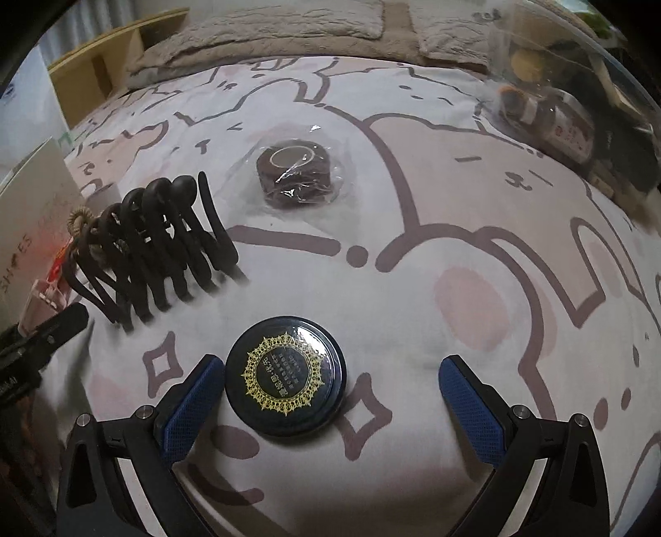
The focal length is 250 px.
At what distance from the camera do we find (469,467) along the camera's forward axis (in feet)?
0.254

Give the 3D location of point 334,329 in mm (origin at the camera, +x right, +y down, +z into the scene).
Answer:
(1, 21, 114)

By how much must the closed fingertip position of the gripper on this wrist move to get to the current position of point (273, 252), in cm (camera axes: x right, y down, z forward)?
(-3.4, -5.4, 0.8)

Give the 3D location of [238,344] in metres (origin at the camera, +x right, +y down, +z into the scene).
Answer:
(-0.038, 0.024, 0.096)

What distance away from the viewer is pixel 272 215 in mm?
152

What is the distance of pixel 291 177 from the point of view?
0.453 ft

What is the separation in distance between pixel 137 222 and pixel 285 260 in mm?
81

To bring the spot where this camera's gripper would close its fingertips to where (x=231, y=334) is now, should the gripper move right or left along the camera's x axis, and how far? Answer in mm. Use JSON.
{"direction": "left", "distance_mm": 50}

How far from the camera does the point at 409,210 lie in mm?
154

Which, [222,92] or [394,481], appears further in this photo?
[222,92]

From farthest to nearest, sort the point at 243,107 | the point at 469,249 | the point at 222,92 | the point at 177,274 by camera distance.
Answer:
the point at 222,92
the point at 243,107
the point at 469,249
the point at 177,274

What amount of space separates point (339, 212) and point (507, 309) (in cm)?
11.5

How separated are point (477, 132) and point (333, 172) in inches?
8.46

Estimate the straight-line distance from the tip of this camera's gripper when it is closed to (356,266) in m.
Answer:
0.047

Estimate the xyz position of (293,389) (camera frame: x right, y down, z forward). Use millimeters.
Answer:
(-14, 38, 85)

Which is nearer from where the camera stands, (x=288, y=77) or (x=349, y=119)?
(x=349, y=119)

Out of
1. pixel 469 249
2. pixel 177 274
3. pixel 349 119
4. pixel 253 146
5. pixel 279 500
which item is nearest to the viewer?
pixel 279 500

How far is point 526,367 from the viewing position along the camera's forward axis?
0.098 m

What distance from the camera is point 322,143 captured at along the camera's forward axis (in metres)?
0.199

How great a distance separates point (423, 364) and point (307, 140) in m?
0.202

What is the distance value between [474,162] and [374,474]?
24.8 cm

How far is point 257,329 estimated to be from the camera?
0.098 metres

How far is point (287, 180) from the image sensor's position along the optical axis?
13.8 cm

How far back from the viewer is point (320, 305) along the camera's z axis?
0.121 m

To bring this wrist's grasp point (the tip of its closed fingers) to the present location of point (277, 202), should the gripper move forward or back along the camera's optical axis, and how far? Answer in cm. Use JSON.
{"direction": "forward", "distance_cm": 2.3}

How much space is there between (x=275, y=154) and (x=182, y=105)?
366 millimetres

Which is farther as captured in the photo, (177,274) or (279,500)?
(177,274)
